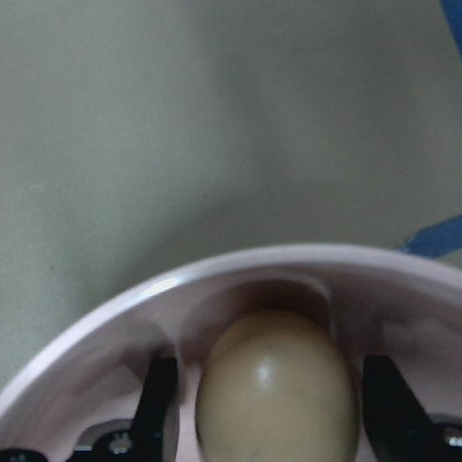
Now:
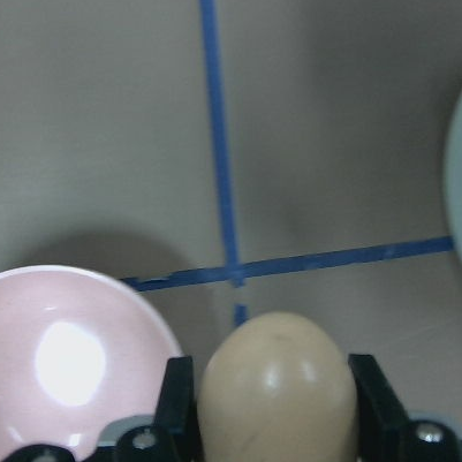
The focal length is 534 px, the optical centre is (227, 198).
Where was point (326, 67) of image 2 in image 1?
out of view
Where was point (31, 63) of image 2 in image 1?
out of view
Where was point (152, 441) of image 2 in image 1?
on the gripper
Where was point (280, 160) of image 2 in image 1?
out of view
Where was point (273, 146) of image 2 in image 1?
out of view
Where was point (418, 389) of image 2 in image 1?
out of view
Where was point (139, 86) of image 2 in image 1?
out of view
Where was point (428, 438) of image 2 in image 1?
on the gripper
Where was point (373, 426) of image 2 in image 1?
on the gripper
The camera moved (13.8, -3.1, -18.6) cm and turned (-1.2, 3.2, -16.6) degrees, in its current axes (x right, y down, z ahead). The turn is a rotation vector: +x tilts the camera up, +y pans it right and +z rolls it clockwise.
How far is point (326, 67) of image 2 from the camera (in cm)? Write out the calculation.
Match in image 1: out of view, so can't triangulate
Estimated depth ≈ 36.7 cm
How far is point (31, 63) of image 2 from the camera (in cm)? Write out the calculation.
Match in image 1: out of view, so can't triangulate
Estimated depth ≈ 35.2 cm
